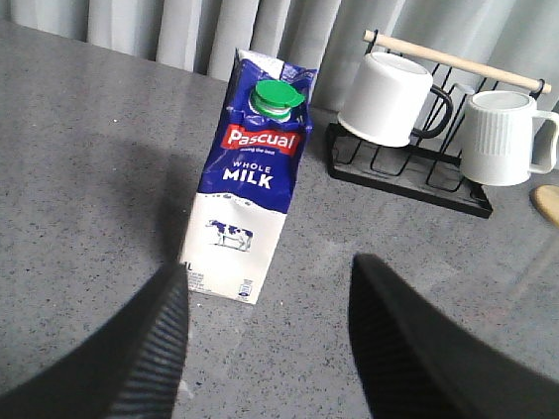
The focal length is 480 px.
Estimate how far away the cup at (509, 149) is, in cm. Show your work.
Actual span ~ 11.4 cm
Edge pixels: (508, 185), (513, 91)
Span in pixels = sqrt((513 - 508)**2 + (185 - 91)**2) = 94 px
Depth = focal length * actual span / span in pixels = 480 * 11.4 / 94 = 58.2 cm
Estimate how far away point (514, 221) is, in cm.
67.4
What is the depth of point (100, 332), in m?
0.085
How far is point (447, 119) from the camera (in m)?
0.590
